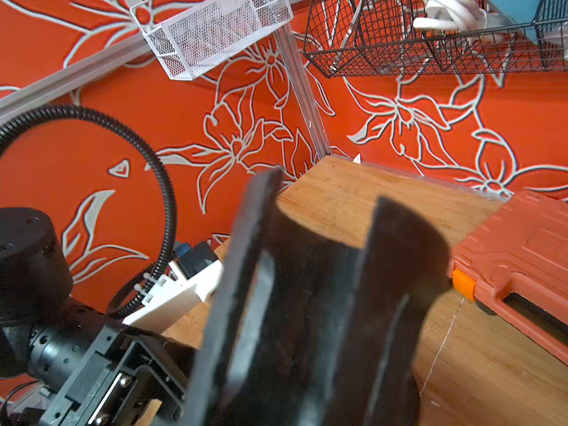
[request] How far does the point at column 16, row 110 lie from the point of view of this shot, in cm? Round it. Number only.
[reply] 54
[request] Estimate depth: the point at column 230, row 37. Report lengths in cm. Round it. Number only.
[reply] 57
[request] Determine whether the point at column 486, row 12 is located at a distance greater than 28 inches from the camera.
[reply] No
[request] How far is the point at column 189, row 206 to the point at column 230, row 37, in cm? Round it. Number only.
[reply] 38
